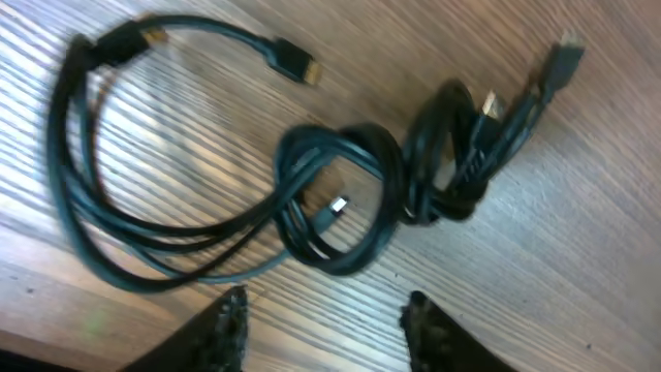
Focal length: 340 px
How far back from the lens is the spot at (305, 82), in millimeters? Somewhere near 178mm.
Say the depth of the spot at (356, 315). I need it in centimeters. The camera is 26.1cm from the spot at (356, 315).
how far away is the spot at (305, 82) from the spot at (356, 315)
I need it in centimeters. The distance is about 18.0cm.
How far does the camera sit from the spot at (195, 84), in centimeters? The spot at (195, 84) sits about 17.5cm away.
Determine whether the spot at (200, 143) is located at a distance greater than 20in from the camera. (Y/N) N
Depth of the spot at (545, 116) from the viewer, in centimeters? The depth is 20.4cm.
